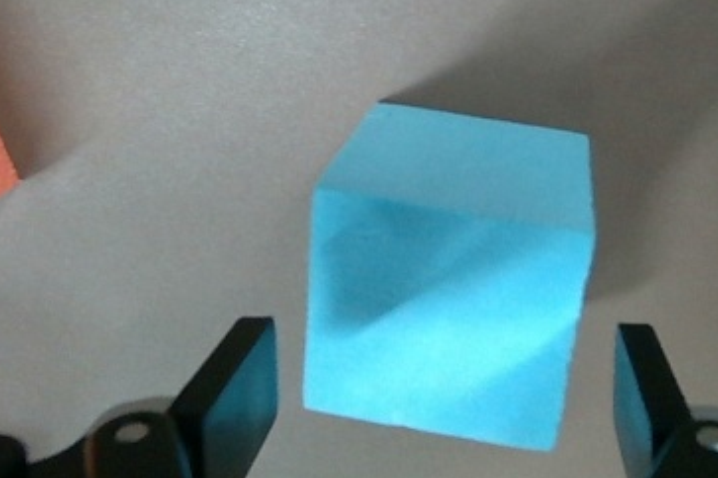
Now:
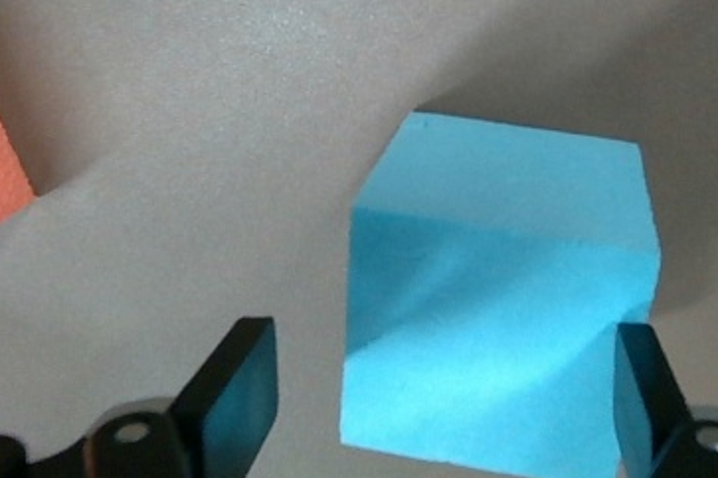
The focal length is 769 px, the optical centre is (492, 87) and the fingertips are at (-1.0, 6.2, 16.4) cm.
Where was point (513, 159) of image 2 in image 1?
[468, 147]
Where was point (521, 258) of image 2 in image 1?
[469, 237]
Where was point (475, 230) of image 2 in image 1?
[427, 211]
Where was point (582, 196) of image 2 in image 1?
[529, 181]
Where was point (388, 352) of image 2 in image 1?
[347, 324]
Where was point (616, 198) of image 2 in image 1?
[560, 183]
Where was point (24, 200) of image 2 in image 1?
[9, 183]
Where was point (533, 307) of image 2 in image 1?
[479, 281]
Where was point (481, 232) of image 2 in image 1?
[433, 213]
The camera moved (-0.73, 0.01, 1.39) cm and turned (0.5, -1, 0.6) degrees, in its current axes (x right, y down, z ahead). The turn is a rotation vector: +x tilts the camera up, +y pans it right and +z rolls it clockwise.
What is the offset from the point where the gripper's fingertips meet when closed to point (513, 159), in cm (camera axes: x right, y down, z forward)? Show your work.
Match in image 1: (468, 147)
Lens distortion: small
Corrected for the turn = (468, 147) rotated by (-0.5, 1, -0.6) degrees = (482, 154)
Shift in x = 482 - 513 = -31 px
Pixels from centre = 482 - 492 = -10 px
Depth = (focal length × move right - pixels from centre × move ahead) / shift = (769 × (-0.73) - (-10) × 1.39) / (-31) = (-561.37 - (-13.9)) / (-31) = -547.47 / (-31) = 17.7 cm
Right of the camera = (x - centre x) × depth / focal length = (513 - 492) × 17.7 / 769 = 0.5 cm
Down from the camera = (y - centre y) × depth / focal length = (159 - 87) × 17.7 / 769 = 1.7 cm
From the fingertips = (right, down, depth) - fingertips = (0.5, 1.7, 17.7) - (-1.0, 6.2, 16.4) = (1.5, -4.5, 1.3) cm
Between the fingers? no
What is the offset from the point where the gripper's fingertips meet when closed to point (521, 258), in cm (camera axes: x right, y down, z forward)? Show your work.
Match in image 1: (469, 237)
Lens distortion: small
Corrected for the turn = (469, 237) rotated by (-0.5, 1, -0.6) degrees = (484, 244)
Shift in x = 484 - 521 = -37 px
Pixels from centre = 484 - 492 = -8 px
Depth = (focal length × move right - pixels from centre × move ahead) / shift = (769 × (-0.73) - (-8) × 1.39) / (-37) = (-561.37 - (-11.12)) / (-37) = -550.25 / (-37) = 14.9 cm
Right of the camera = (x - centre x) × depth / focal length = (521 - 492) × 14.9 / 769 = 0.6 cm
Down from the camera = (y - centre y) × depth / focal length = (258 - 87) × 14.9 / 769 = 3.3 cm
From the fingertips = (right, down, depth) - fingertips = (0.6, 3.3, 14.9) - (-1.0, 6.2, 16.4) = (1.6, -2.9, -1.5) cm
Between the fingers? no
